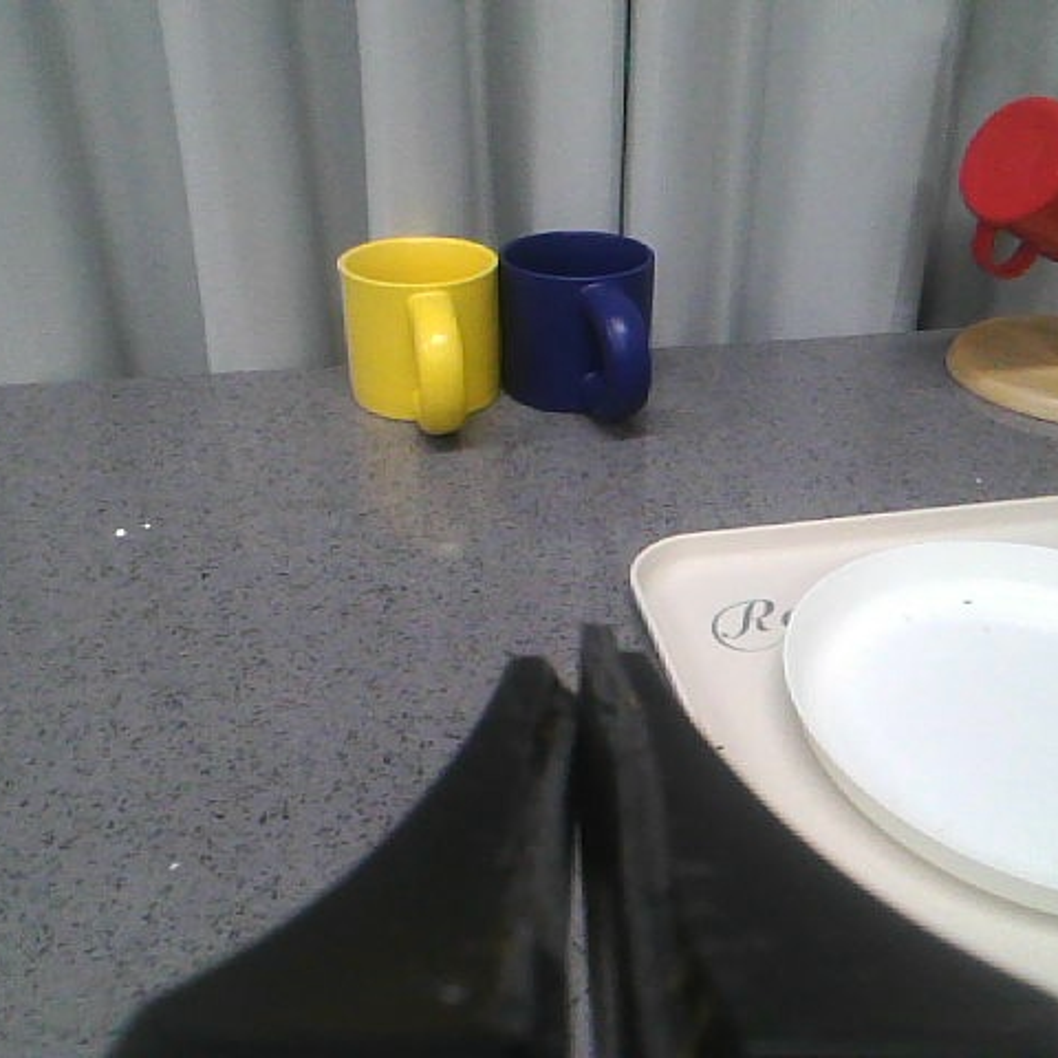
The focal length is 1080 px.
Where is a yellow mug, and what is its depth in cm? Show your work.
Position in the image: (417, 292)
Edges: (346, 337), (496, 333)
Size in pixels = sqrt((496 - 346)**2 + (337 - 333)**2) = 150 px
True size ~ 8.3 cm
Depth = focal length * true size / size in pixels = 1080 * 8.3 / 150 = 59.8 cm
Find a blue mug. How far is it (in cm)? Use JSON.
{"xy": [574, 287], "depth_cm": 57.3}
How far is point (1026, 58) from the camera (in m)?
0.662
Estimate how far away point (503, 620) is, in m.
0.442
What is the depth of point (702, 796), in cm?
8.6
